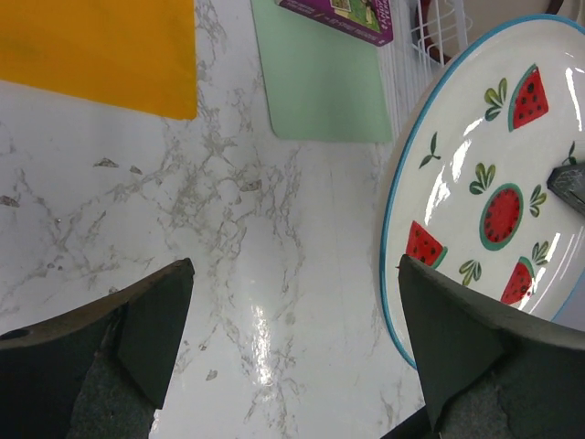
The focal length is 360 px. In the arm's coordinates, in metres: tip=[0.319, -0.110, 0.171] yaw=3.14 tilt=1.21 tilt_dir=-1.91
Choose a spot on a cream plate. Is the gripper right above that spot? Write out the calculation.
Cream plate: pixel (472, 209)
Spot straight below the gripper: (154, 278)
Gap right in the picture ≈ 0.103 m
Gap up in the picture ≈ 0.033 m
Picture right, in the arm's axes = (cos(yaw), sin(yaw)) = (cos(3.14), sin(3.14)) = (-1.000, 0.002)
Picture up, in the arm's axes = (-sin(yaw), cos(yaw)) = (-0.002, -1.000)
Move = gap right × picture right + gap up × picture up = 0.103 × (-1.000, 0.002) + 0.033 × (-0.002, -1.000) = (-0.103, -0.033) m
Goal = tip + move = (0.319, -0.110) + (-0.103, -0.033) = (0.216, -0.143) m
Length of the move = √((-0.103)² + (-0.033)²) = 0.108 m
Lined up (within 0.02 m)? 0.108 ≥ 0.02, so no
